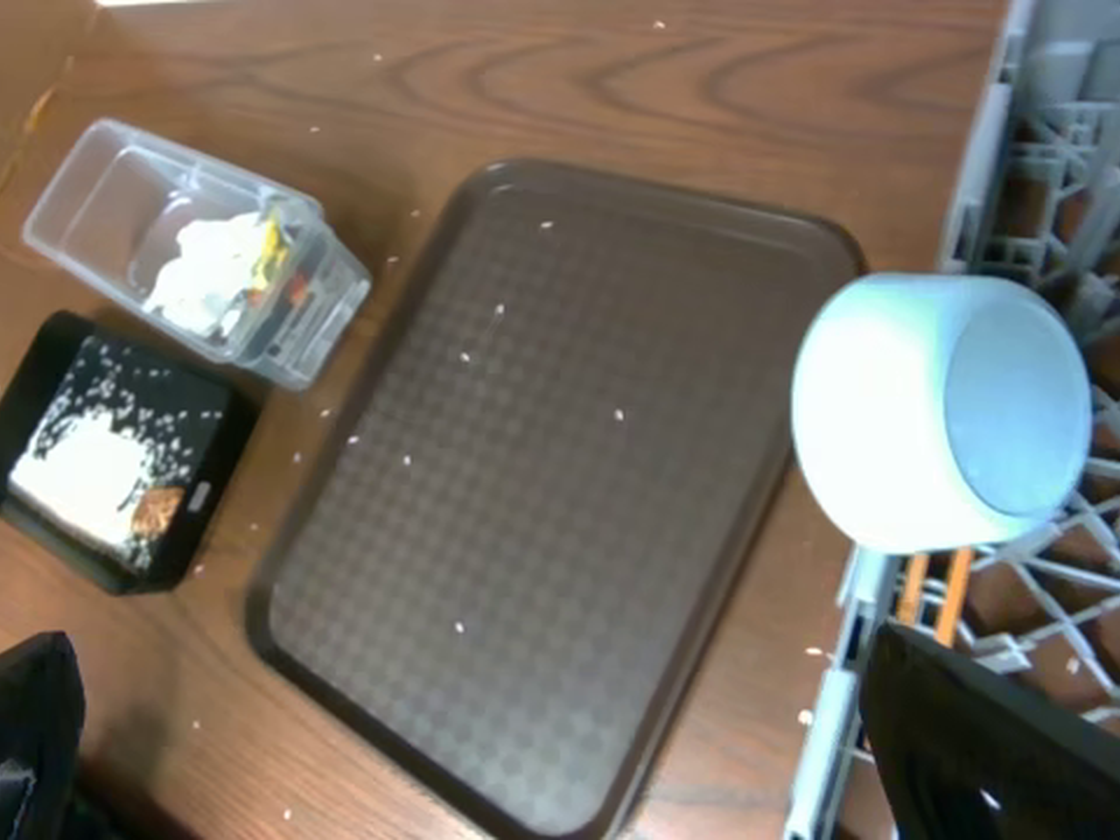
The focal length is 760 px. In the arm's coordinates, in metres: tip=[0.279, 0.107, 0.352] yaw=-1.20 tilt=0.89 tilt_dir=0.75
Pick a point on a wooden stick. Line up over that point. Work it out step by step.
Wooden stick: at (960, 570)
Going straight down, the gripper lands at: (761, 714)
Offset right in the picture: about 0.101 m
Offset up in the picture: about 0.064 m
Picture right, in the arm's axes = (cos(yaw), sin(yaw)) = (cos(-1.20), sin(-1.20)) = (0.362, -0.932)
Picture up, in the arm's axes = (-sin(yaw), cos(yaw)) = (0.932, 0.362)
Move = offset right * picture right + offset up * picture up = 0.101 * (0.362, -0.932) + 0.064 * (0.932, 0.362) = (0.096, -0.071) m
Target = tip + move = (0.279, 0.107) + (0.096, -0.071) = (0.375, 0.036) m
Distance to move = sqrt(0.096^2 + (-0.071)^2) = 0.119 m
Lined up before the move (within 0.02 m)? 0.119 >= 0.02, so no
